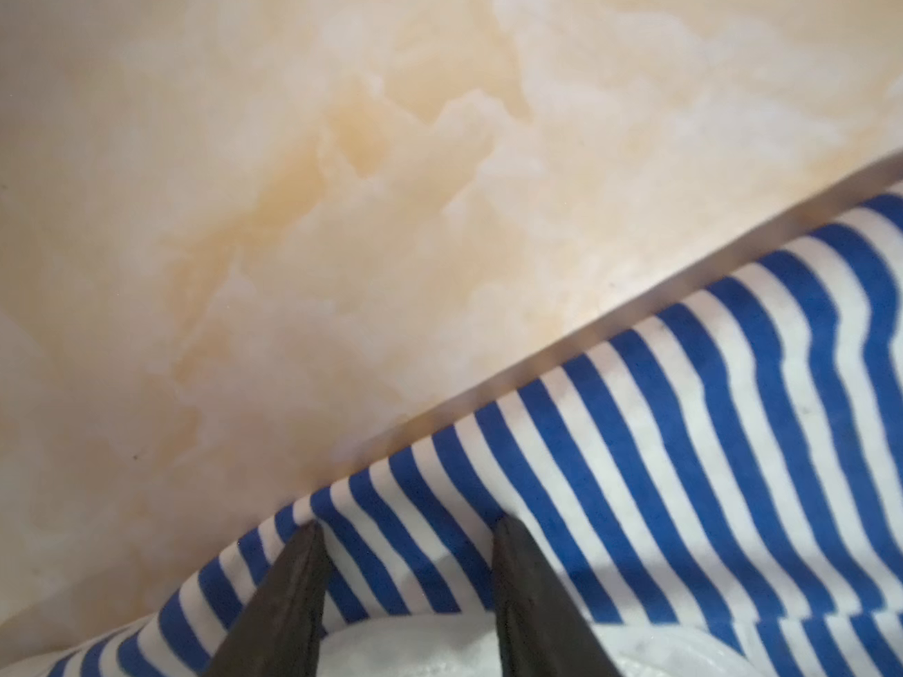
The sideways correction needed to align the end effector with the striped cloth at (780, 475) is 7.5 cm to the right.
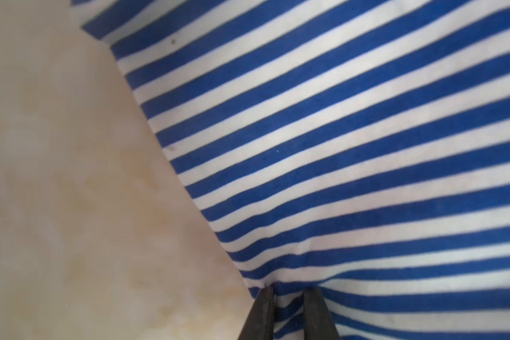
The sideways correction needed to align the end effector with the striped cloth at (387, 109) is 3.1 cm to the right.
